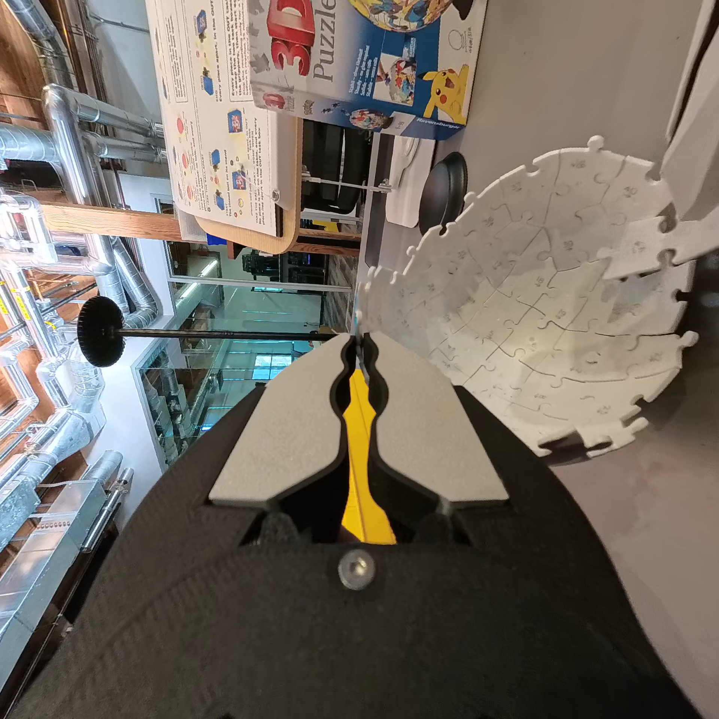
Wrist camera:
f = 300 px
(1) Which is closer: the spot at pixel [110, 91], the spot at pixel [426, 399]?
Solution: spot at pixel [426, 399]
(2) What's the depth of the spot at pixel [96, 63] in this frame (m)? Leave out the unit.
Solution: 3.082
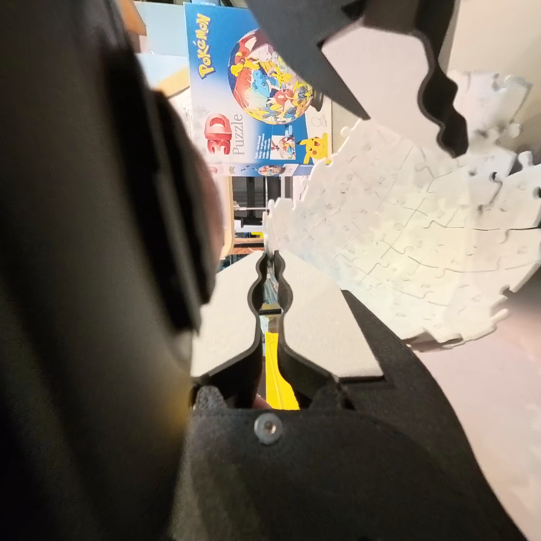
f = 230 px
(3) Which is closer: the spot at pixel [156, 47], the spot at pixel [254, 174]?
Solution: spot at pixel [254, 174]
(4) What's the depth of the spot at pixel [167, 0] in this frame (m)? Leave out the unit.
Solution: 4.873
